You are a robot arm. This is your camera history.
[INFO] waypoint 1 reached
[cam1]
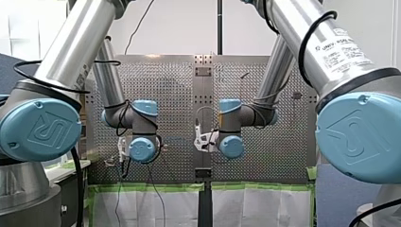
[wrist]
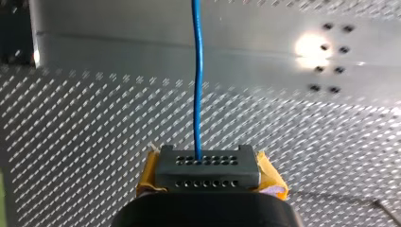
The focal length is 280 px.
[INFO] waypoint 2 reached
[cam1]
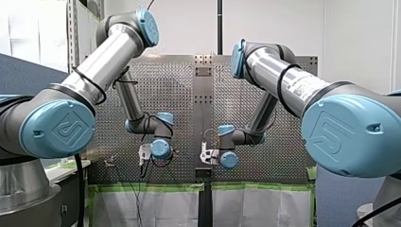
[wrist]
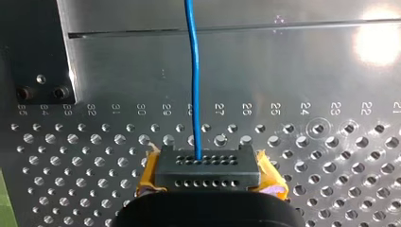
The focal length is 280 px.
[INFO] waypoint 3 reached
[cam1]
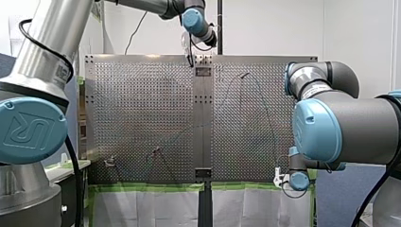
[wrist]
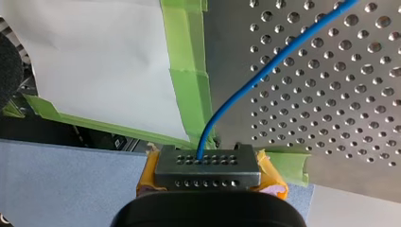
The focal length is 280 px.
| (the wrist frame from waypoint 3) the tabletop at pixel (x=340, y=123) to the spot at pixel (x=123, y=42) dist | 24 cm |
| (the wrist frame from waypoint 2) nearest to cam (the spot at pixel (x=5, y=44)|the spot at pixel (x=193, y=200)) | the spot at pixel (x=193, y=200) |
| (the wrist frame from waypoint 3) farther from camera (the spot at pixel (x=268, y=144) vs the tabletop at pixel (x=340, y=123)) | the spot at pixel (x=268, y=144) |
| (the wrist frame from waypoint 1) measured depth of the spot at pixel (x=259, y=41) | 41 cm |
